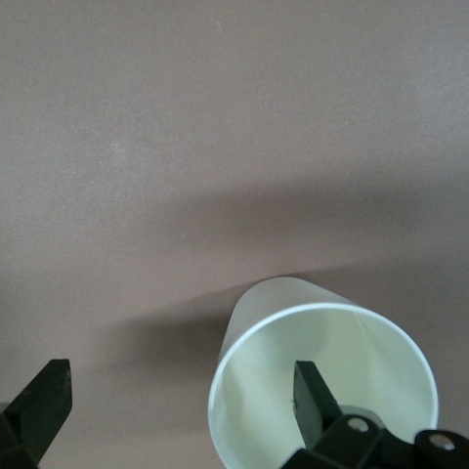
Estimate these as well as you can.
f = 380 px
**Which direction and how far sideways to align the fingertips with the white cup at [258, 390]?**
right: 0.037m

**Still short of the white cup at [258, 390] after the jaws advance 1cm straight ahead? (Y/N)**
Y

